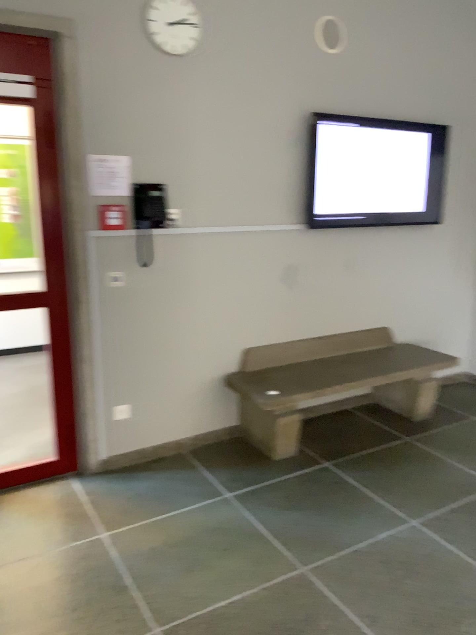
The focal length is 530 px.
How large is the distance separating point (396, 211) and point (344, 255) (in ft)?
1.64

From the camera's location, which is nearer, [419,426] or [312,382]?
[312,382]

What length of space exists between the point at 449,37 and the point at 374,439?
9.88ft

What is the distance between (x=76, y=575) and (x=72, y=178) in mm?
1925

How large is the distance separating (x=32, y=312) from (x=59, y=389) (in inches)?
18.2

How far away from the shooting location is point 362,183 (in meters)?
3.73

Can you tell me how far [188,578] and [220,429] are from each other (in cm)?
135

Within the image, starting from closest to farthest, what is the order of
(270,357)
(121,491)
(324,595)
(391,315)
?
(324,595) < (121,491) < (270,357) < (391,315)

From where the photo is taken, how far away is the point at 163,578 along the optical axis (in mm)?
2270

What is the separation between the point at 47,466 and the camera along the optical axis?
311 centimetres

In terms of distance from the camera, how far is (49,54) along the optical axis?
2.65 meters

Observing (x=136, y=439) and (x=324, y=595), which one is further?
(x=136, y=439)

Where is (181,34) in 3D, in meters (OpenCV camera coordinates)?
(-0.30, -1.50, 2.88)

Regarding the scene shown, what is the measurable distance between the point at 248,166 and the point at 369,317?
5.17 ft

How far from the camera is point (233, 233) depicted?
338 cm

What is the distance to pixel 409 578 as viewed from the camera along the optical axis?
228cm

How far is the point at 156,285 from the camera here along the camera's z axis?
3182 millimetres

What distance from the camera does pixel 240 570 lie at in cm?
232

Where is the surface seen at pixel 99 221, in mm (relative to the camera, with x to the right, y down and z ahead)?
(-764, -497, 2941)

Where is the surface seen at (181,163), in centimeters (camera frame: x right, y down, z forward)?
(-33, -86, 313)

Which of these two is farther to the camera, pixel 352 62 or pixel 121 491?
pixel 352 62

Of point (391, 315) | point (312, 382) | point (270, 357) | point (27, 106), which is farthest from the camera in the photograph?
point (391, 315)

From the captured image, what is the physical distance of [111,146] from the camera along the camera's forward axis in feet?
9.48
